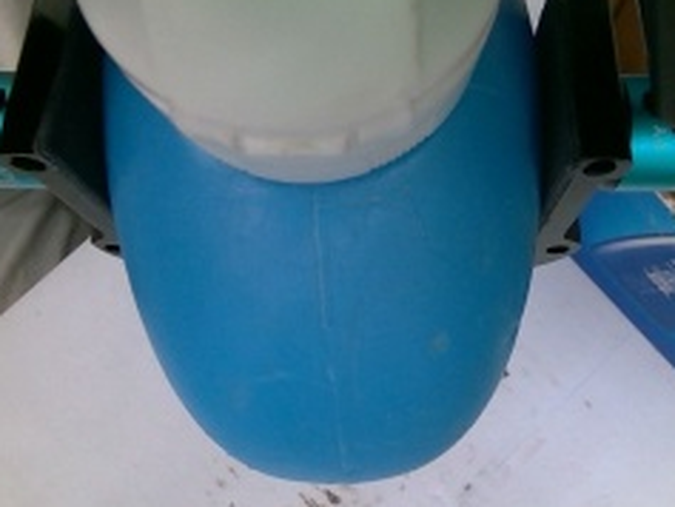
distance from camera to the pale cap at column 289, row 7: 2 inches.
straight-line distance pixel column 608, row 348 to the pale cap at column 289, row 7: 16 inches.
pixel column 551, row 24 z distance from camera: 3 inches.
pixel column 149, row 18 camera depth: 2 inches.
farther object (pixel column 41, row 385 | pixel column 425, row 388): Pixel column 41, row 385.
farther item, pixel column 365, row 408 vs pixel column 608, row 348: Pixel column 608, row 348.
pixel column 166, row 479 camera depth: 16 inches.
